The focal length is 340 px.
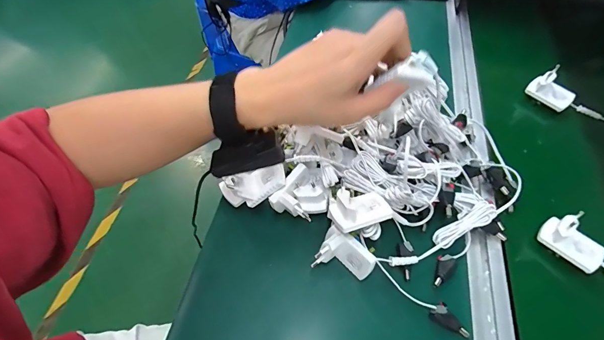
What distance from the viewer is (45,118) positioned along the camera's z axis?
28.7 cm

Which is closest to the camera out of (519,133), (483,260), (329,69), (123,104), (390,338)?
(329,69)

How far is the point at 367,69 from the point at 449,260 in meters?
0.229

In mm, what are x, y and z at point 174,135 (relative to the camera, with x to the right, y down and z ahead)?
(-123, -33, 328)

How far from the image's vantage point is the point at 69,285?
111.6 centimetres

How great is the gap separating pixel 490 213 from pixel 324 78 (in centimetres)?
25.3

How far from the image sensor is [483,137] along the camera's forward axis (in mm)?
482

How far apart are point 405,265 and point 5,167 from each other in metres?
0.358

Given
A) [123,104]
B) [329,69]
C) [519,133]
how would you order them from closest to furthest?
[329,69], [123,104], [519,133]

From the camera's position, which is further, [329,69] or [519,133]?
[519,133]

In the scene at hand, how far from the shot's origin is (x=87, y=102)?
304 mm

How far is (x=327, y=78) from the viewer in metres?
0.274

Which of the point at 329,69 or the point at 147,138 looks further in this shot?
the point at 147,138

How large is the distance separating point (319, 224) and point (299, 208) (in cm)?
3.5

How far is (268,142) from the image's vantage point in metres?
0.319

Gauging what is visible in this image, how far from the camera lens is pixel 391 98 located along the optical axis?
0.997 ft

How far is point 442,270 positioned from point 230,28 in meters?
0.887

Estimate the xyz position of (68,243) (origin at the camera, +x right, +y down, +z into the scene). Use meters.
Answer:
(-0.207, 0.065, 0.304)

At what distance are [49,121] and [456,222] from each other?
1.367 feet

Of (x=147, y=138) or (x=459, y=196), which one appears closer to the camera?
(x=147, y=138)

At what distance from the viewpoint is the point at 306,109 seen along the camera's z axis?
286mm

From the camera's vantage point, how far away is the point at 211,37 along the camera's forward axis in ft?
3.408

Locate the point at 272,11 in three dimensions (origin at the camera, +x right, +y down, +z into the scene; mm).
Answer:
(-78, -426, 904)
